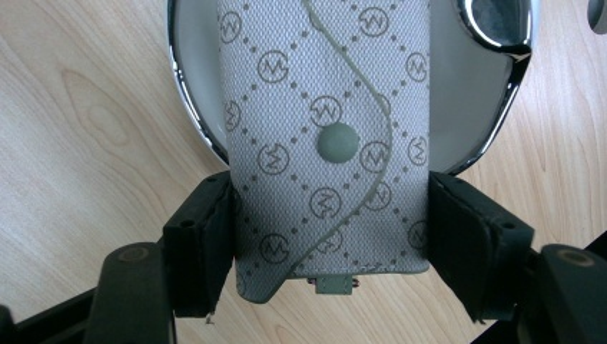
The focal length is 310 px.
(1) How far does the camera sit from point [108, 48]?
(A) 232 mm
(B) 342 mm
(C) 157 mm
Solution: C
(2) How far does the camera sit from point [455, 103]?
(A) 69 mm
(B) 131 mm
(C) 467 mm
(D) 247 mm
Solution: B
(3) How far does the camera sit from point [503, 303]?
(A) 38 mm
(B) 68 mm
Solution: B
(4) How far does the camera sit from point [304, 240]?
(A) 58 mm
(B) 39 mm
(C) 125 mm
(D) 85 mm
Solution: D
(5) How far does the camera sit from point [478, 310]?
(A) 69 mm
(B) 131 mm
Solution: A
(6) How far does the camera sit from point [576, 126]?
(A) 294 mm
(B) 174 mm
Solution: A
